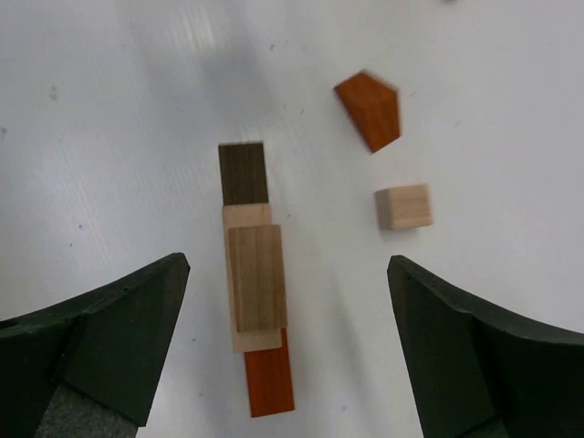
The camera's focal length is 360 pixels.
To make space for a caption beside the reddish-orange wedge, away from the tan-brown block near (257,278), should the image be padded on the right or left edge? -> Right
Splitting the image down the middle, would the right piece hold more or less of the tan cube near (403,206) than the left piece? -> More
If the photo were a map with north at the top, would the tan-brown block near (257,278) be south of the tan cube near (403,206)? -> Yes
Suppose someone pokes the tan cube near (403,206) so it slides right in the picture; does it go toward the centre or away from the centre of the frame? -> Away from the centre
